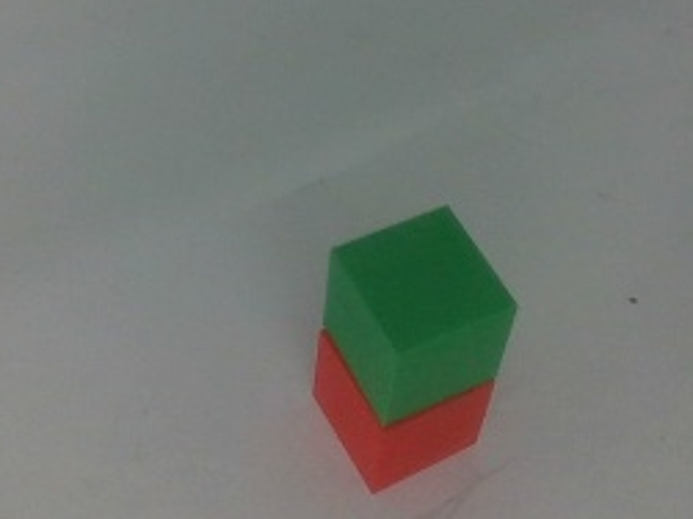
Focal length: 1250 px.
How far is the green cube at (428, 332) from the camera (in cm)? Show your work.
True size ~ 6.7 cm
Endpoints: (382, 230), (456, 393)
Apparent size = sqrt((456 - 382)**2 + (393 - 230)**2) = 179 px
Depth = focal length * true size / apparent size = 1250 * 6.7 / 179 = 46.8 cm
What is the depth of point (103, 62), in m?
0.679
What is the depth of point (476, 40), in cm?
70.4
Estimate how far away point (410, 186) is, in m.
0.629
